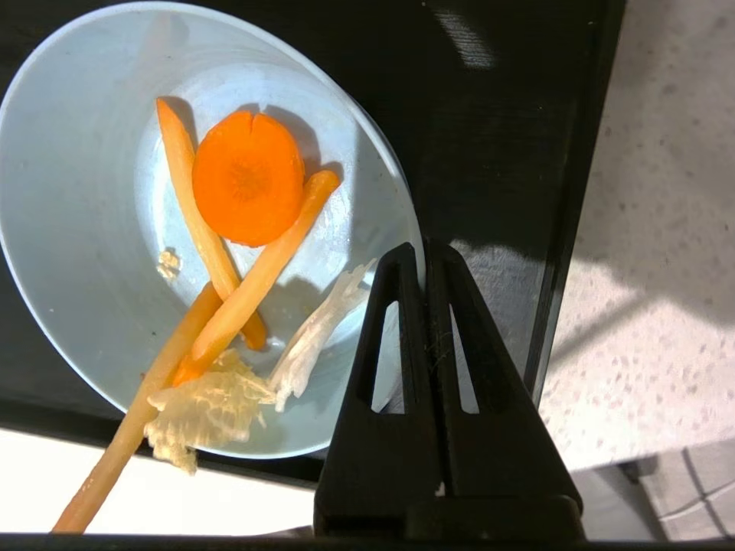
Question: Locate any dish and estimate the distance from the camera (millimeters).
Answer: column 80, row 230, 159 mm

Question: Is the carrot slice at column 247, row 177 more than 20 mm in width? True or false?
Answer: True.

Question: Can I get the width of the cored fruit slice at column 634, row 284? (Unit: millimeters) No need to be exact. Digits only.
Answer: Can't see any cored fruit slice.

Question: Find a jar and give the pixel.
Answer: Not in the image.

